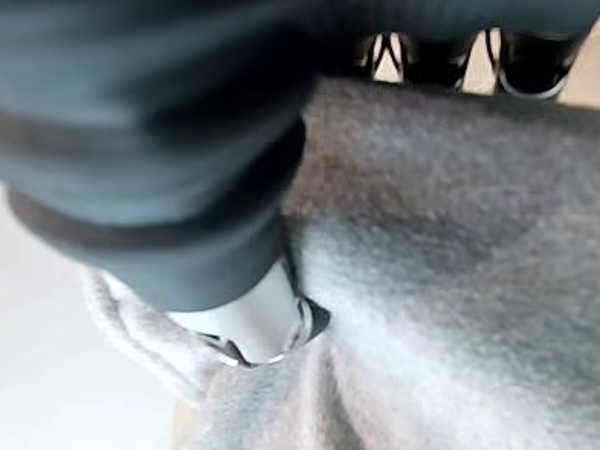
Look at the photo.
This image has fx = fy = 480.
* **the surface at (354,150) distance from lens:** 4 inches
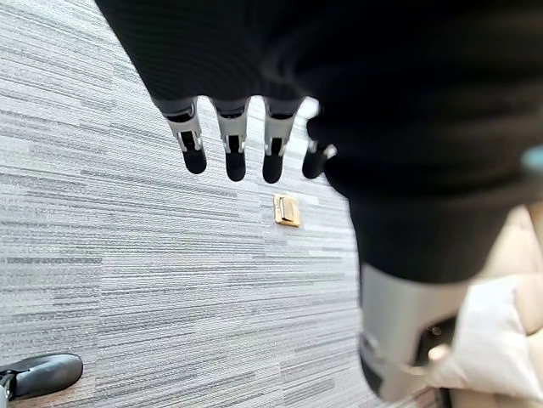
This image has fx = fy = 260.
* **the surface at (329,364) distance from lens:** 33 inches
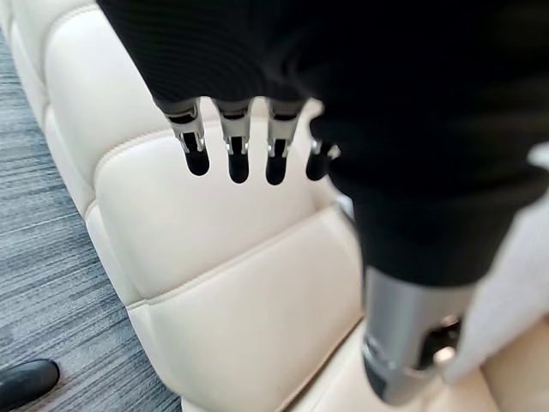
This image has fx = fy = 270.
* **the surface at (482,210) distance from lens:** 2 inches
